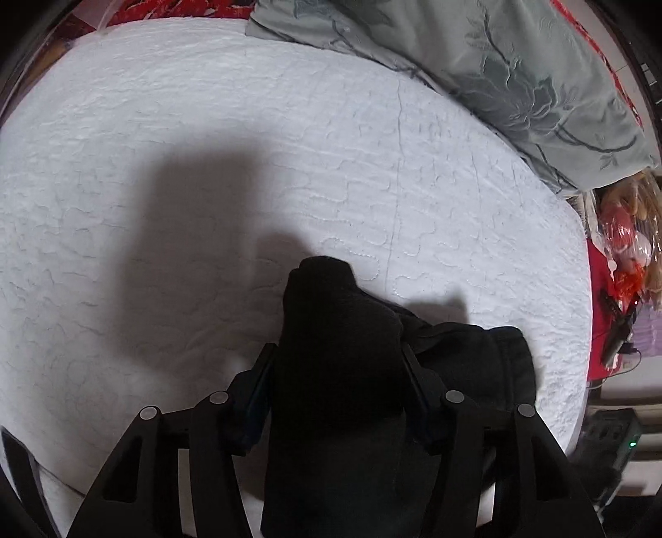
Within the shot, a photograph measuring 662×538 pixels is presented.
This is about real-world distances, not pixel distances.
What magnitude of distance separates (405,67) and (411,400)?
0.916 feet

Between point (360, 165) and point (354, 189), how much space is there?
0.058 feet

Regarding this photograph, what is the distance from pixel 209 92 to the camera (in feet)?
0.389

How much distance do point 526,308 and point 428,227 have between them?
0.382ft

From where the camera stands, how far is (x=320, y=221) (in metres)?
0.123

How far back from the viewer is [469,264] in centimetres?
14.7

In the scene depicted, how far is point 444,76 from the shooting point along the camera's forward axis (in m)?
0.210

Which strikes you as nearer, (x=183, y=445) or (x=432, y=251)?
(x=183, y=445)

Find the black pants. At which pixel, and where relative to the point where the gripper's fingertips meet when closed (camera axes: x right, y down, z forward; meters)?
(335, 373), offset (0.003, 0.002, -0.039)

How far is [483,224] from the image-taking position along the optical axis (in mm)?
159

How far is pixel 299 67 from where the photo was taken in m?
0.143

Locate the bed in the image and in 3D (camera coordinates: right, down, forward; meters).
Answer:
[248,124], at (-0.046, -0.086, 0.124)

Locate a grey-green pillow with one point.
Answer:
(517, 75)

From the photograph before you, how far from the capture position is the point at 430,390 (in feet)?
0.254

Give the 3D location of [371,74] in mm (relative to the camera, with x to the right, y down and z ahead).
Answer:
(36, -167, 164)

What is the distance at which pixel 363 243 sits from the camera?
12.7 cm

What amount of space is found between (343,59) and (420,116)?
8.3 centimetres

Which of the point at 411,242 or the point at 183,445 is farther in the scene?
the point at 411,242

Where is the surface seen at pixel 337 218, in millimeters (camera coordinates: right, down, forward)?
(4, -28, 126)
